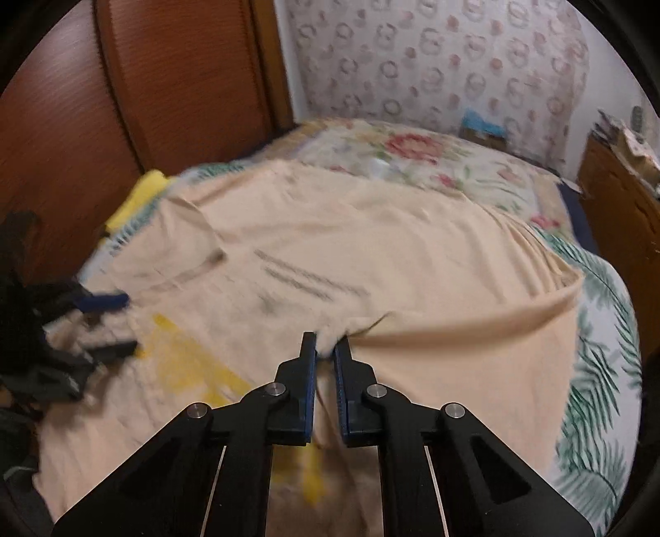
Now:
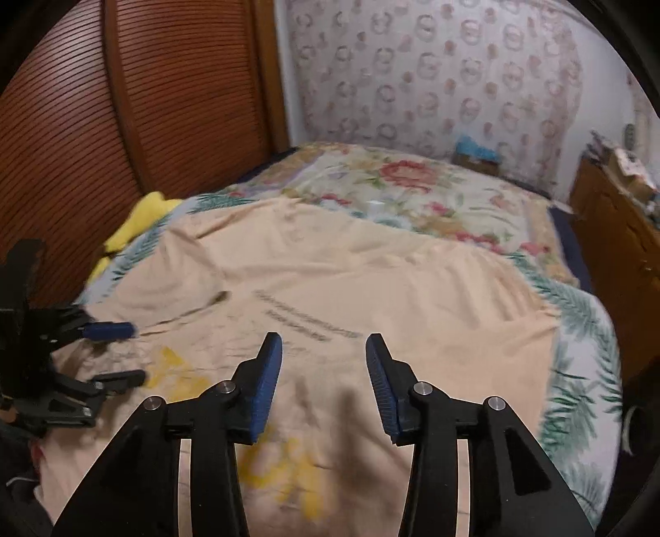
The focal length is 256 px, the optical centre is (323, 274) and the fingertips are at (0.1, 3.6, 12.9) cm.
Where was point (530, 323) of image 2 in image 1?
[549, 285]
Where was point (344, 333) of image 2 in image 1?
[349, 289]
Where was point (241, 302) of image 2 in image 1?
[237, 263]
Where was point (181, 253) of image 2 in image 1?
[177, 219]
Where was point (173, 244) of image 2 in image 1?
[170, 211]
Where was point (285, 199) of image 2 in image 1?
[287, 163]
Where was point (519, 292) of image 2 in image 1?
[535, 251]
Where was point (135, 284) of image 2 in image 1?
[131, 253]
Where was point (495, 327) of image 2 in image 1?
[513, 286]
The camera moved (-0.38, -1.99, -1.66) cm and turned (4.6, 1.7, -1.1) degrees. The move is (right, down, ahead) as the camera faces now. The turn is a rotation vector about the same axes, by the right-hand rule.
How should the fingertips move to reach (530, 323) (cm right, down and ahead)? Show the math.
Same point in image 1: (549, 285)
Lens distortion: too large to triangulate
Depth by eye ≈ 16.4 cm
Right of the camera ≈ 18.0 cm
Down from the camera ≈ 4.3 cm
Offset = (right, down, depth) − fingertips = (18.0, 4.3, 16.4) − (0.1, 3.6, 12.9) = (17.9, 0.7, 3.5) cm
If I closed now, would that point be between the fingertips? no
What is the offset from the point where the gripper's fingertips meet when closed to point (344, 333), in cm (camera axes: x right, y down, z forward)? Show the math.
Same point in image 1: (349, 289)
Lens distortion: small
Without the rotation = (349, 289) rotated by (-4.6, -1.7, 1.1) degrees = (341, 310)
Shift in y = 310 − 333 = -23 px
Pixels from centre = 310 − 274 = 36 px
Depth = (focal length × move down − pixels from centre × move ahead) / shift = (256 × (-1.99) − 36 × (-1.66)) / (-23) = (-509.44 − (-59.76)) / (-23) = -449.68 / (-23) = 19.6 cm
Right of the camera = (x − centre x) × depth / focal length = (344 − 323) × 19.6 / 256 = 1.6 cm
Down from the camera = (y − centre y) × depth / focal length = (333 − 274) × 19.6 / 256 = 4.5 cm
Offset = (right, down, depth) − fingertips = (1.6, 4.5, 19.6) − (0.1, 3.6, 12.9) = (1.5, 0.9, 6.7) cm
If I closed now, would that point be between the fingertips? no
